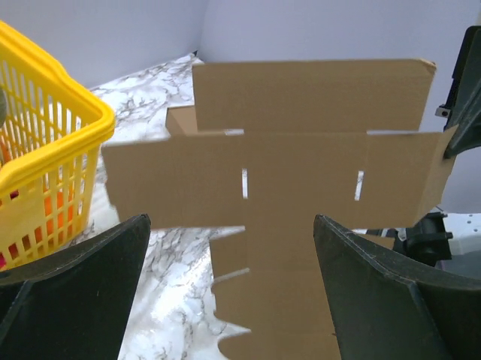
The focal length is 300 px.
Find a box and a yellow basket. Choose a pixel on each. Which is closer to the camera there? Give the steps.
Box: pixel (310, 154), depth ~ 23.1 cm
Yellow basket: pixel (57, 125), depth ~ 36.3 cm
Depths: 23.1 < 36.3
Closer: box
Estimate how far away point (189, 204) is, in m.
0.249
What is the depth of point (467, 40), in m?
0.285
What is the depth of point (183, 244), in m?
0.512
